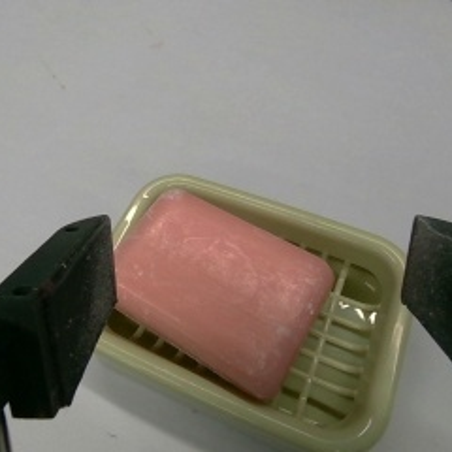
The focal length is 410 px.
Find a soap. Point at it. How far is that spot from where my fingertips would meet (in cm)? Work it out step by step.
Where the fingertips would meet: at (257, 249), depth: about 11.2 cm
Soap: at (225, 289), depth: about 14.3 cm
Forward = object depth - fingertip depth = 14.3 - 11.2 = 3.1 cm
Right of the fingertips: about -0.9 cm
Down from the fingertips: about 1.6 cm
Total distance = sqrt(forward^2 + right^2 + down^2) = sqrt(3.1^2 + (-0.9)^2 + 1.6^2) = 3.6 cm
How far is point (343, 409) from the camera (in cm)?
14.7
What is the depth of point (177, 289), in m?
0.145
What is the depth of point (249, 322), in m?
0.138
